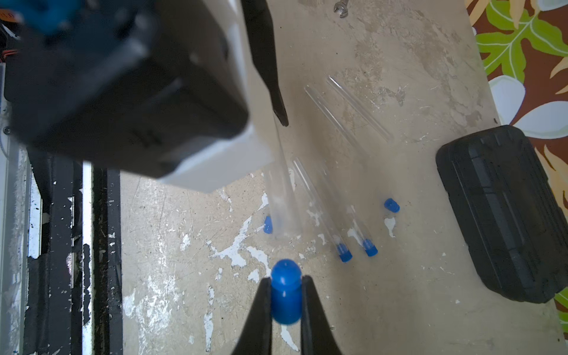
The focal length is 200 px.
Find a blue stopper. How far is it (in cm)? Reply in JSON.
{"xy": [287, 272], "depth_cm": 8.7}
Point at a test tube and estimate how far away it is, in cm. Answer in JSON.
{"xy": [330, 230], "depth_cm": 29.9}
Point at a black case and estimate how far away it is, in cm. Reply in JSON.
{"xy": [511, 221], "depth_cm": 29.3}
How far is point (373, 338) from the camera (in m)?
0.287
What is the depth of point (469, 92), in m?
0.418
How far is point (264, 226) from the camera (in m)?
0.279
